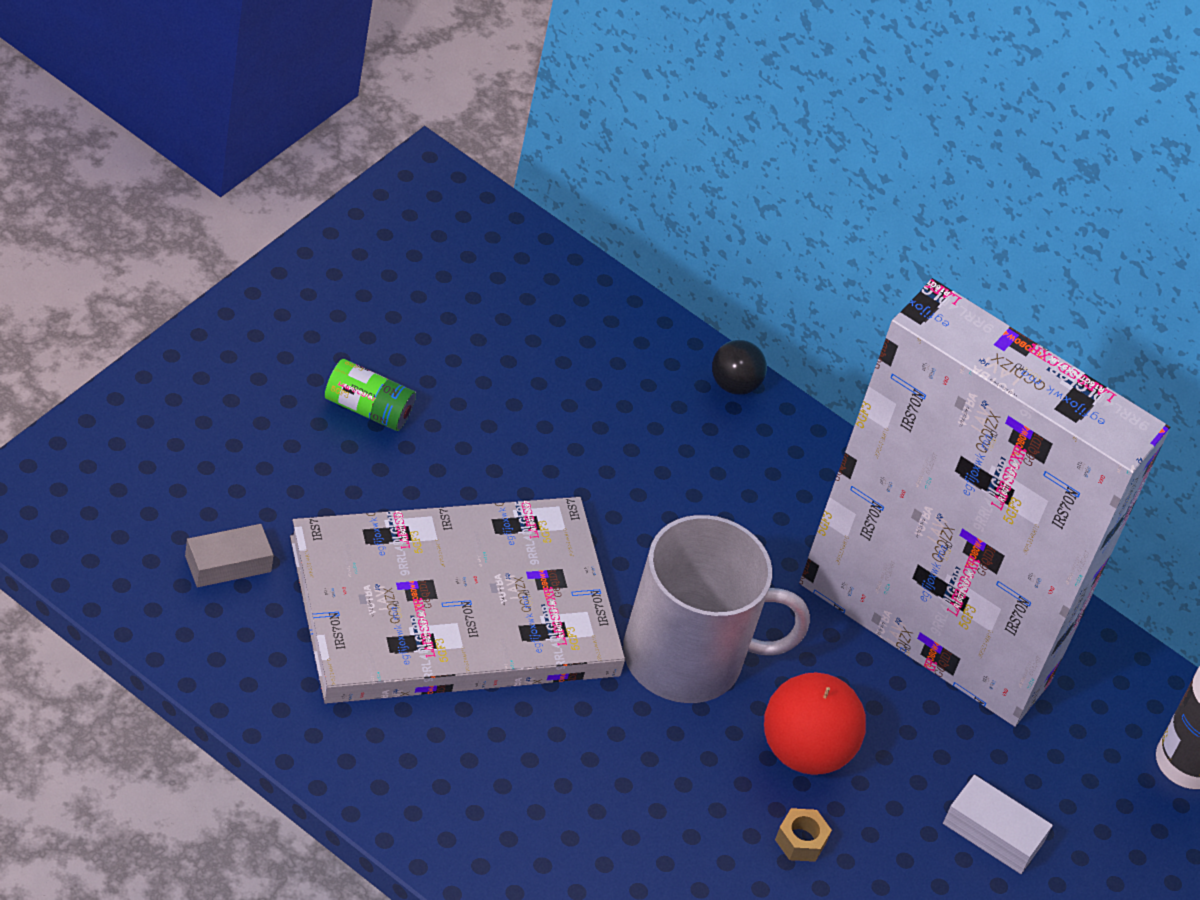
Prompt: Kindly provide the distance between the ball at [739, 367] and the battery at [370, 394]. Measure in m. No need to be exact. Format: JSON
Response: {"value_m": 0.3}

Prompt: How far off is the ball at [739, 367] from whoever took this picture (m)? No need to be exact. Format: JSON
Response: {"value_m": 2.5}

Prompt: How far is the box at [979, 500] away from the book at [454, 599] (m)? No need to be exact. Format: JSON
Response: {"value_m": 0.4}

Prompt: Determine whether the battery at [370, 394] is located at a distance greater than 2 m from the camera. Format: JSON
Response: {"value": true}

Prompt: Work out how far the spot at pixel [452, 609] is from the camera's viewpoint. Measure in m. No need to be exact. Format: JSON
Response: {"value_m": 2.4}

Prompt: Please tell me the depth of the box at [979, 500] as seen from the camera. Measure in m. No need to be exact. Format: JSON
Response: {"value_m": 2.3}

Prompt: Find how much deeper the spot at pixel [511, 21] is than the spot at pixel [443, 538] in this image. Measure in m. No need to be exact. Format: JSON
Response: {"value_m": 1.7}

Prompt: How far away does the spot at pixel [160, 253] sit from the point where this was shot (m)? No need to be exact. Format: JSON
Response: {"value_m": 3.8}

